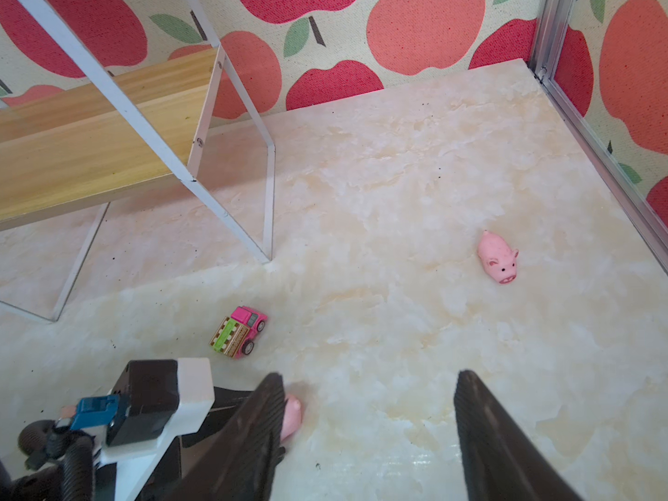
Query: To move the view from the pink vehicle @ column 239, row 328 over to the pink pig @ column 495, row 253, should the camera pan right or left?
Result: right
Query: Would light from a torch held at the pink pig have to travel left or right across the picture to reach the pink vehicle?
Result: left
